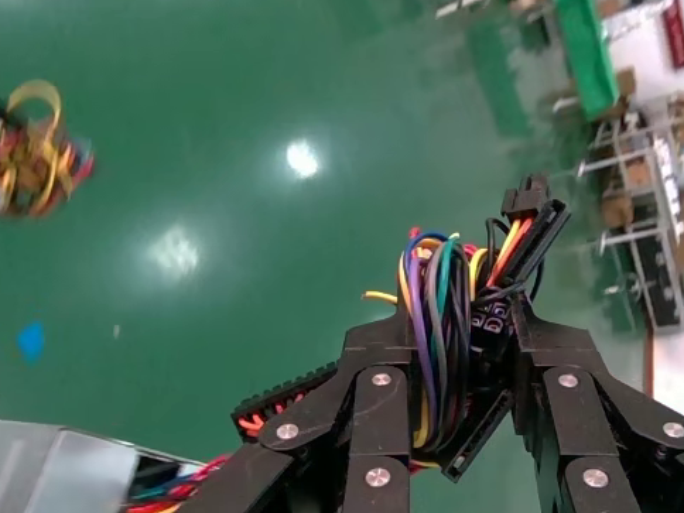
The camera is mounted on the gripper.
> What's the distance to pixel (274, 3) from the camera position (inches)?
Roughly 87.0 inches from the viewpoint.
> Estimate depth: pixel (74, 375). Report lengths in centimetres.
Around 129.1 centimetres.
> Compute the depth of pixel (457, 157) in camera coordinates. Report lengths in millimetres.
3105 millimetres, roughly.
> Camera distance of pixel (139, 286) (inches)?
57.9 inches from the camera.
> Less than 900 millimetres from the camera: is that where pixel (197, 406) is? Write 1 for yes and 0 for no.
0
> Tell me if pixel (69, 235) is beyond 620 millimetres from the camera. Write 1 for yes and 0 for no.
1
